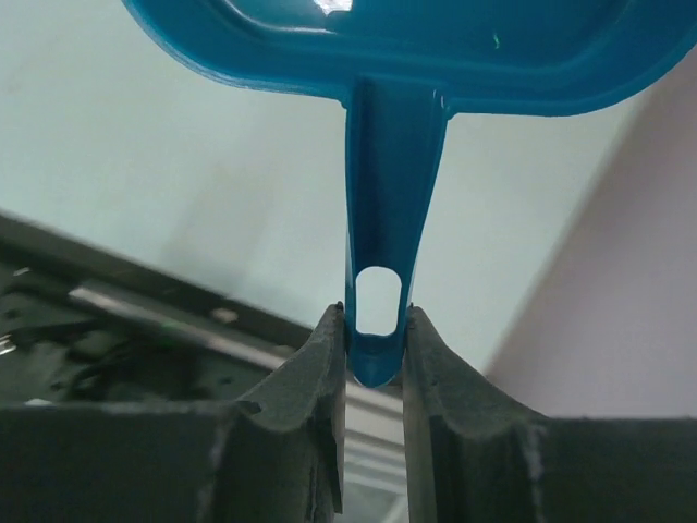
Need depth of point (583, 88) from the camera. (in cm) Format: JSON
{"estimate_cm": 9.7}

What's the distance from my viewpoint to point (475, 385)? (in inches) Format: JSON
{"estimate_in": 3.3}

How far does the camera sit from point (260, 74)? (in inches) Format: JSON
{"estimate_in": 3.9}

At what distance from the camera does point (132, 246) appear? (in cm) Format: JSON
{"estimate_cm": 32.2}

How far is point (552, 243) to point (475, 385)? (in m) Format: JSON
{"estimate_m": 0.362}

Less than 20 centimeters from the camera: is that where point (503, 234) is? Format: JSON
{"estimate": false}

